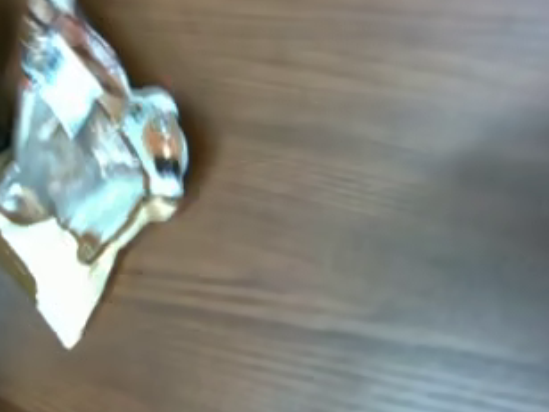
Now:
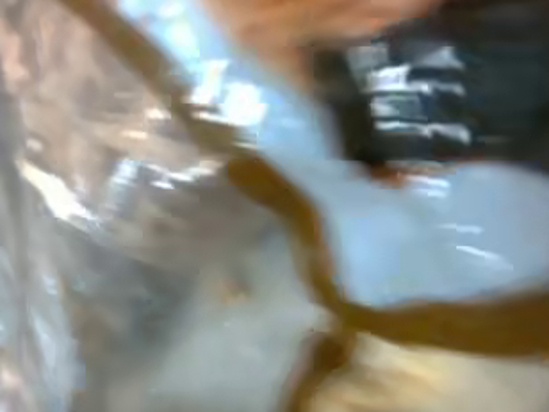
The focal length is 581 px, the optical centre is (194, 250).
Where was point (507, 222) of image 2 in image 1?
[172, 115]
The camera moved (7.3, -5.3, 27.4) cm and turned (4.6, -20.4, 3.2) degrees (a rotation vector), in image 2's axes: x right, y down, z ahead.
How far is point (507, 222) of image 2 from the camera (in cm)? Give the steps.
Same point in image 1: (172, 115)
Lens distortion: small
With the camera's turn undone = (172, 115) rotated by (-4.6, 20.4, -3.2) degrees = (377, 154)
Parallax in x = 377 - 507 = -130 px
Pixels from centre = 377 - 194 = 183 px
Depth = (focal length * move right - pixels from centre * move ahead) / parallax = (581 * 7.3 - 183 * 27.4) / (-130) = (4241.3 - 5014.2) / (-130) = -772.9 / (-130) = 5.9 cm
